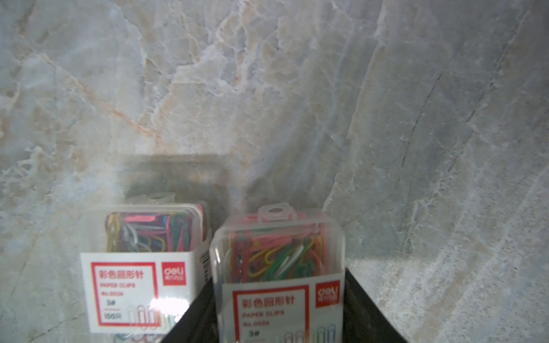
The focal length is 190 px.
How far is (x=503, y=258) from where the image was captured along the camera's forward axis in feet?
0.351

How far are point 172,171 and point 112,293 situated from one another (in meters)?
0.055

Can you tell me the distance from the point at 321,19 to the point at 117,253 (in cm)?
13.7

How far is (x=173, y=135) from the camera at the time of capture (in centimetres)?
10.1

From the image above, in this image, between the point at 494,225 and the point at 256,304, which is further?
the point at 494,225

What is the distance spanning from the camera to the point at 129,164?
0.103m

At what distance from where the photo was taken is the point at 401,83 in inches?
3.86

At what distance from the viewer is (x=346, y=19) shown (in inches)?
3.75

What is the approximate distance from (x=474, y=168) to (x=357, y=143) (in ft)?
0.209

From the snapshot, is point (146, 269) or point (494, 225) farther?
point (494, 225)

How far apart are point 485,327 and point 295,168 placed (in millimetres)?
141

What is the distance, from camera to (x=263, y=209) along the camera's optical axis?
0.103 m

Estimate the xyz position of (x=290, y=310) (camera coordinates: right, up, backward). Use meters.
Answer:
(0.005, -0.052, -0.077)

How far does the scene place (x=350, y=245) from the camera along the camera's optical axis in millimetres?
107

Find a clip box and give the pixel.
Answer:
(279, 252)

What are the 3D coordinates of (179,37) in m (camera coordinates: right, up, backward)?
(-0.050, 0.062, -0.096)

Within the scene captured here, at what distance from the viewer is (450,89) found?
98 millimetres

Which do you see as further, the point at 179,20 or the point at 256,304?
the point at 179,20
